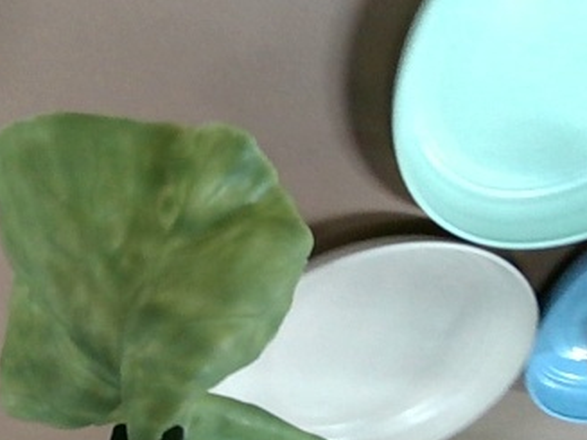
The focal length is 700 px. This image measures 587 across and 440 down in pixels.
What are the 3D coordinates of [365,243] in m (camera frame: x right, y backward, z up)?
(0.035, -0.361, -0.012)

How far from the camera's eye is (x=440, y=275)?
0.391m

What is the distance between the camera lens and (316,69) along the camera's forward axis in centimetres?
30.4

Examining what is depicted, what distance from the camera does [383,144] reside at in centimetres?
34.0

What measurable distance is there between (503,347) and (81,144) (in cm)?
34.4

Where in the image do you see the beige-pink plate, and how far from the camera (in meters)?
(408, 351), 0.429 meters

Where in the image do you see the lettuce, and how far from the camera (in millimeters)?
[142, 261], 154 millimeters

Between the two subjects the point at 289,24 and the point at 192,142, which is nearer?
the point at 192,142

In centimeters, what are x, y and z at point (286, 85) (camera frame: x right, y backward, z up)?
(-0.4, -30.4, 5.8)

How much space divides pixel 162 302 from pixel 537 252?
12.44 inches

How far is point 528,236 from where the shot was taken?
0.377m

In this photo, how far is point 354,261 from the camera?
0.360 m

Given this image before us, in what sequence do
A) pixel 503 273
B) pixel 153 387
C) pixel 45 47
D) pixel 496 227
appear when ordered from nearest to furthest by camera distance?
pixel 153 387, pixel 45 47, pixel 496 227, pixel 503 273

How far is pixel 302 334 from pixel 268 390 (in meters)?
0.049

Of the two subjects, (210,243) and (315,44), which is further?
(315,44)

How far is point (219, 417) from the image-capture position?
0.183 metres

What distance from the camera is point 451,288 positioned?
0.402 m

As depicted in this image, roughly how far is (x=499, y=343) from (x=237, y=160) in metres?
0.322

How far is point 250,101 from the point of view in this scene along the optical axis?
0.996 ft
